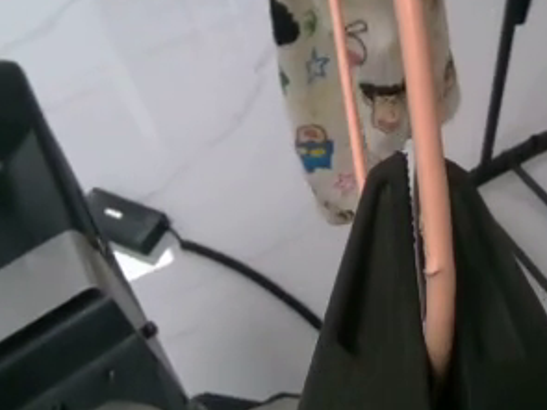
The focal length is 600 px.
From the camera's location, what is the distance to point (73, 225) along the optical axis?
0.43 m

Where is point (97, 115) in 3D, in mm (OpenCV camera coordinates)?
(-463, -239, 1675)

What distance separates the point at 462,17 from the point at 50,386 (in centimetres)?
161.0

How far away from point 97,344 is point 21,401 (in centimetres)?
5.3

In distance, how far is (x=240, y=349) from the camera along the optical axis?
4.068 ft

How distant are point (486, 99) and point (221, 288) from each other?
0.82 meters

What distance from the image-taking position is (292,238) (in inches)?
53.82

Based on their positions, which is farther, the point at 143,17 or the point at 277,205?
the point at 143,17

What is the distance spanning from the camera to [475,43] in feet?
5.33

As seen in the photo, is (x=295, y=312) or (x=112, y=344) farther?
(x=295, y=312)

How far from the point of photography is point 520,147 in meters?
1.34

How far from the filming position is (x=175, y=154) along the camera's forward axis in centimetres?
156.5

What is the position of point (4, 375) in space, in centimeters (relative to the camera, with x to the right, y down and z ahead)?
(-15.6, 10.0, 37.8)

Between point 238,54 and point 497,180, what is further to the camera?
point 238,54

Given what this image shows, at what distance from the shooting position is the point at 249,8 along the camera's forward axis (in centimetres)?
185.3

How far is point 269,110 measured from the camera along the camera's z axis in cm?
160.0

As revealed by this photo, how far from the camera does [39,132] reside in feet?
1.59

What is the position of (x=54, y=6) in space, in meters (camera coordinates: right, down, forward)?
(-0.678, -0.624, 1.970)

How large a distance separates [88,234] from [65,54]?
5.089ft

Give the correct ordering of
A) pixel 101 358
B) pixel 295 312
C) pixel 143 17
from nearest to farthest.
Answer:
pixel 101 358
pixel 295 312
pixel 143 17

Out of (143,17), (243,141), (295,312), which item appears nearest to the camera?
(295,312)

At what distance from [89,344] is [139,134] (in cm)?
127.7

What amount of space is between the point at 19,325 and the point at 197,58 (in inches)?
57.55
